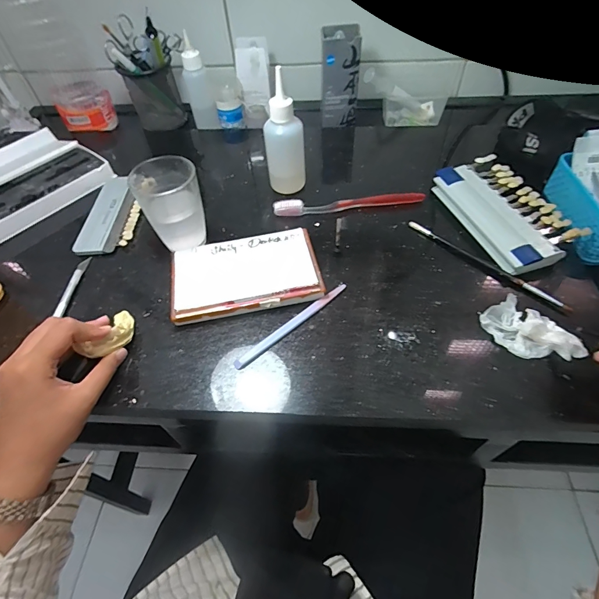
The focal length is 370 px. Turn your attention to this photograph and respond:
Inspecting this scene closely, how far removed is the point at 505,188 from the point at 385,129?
245mm

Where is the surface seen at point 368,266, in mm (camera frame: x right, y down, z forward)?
(77, -36, 410)

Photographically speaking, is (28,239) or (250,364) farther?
(28,239)

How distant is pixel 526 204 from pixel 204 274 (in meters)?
0.37

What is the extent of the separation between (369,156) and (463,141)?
21.8cm

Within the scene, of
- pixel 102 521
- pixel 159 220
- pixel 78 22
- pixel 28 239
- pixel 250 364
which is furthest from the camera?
pixel 102 521

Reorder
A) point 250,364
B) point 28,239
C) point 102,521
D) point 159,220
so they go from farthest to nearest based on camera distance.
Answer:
point 102,521 → point 28,239 → point 159,220 → point 250,364

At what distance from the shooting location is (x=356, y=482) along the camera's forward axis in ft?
1.39

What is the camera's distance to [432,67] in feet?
2.10

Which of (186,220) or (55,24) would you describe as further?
(55,24)

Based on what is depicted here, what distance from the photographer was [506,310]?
35.7 cm

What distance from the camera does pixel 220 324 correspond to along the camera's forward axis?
1.230 feet

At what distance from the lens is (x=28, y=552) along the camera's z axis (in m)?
0.28

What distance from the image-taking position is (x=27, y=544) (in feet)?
0.91

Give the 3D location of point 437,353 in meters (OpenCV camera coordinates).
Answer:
(0.127, 0.050, 0.340)

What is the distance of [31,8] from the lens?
50.3 centimetres

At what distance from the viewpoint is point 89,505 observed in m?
0.97

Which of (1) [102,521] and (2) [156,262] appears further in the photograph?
(1) [102,521]

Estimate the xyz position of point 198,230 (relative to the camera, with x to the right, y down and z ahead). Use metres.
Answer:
(-0.114, -0.077, 0.414)

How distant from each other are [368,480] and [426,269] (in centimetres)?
24.6

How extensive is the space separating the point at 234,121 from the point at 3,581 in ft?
1.99

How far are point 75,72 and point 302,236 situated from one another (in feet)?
1.63

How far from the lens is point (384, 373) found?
333mm
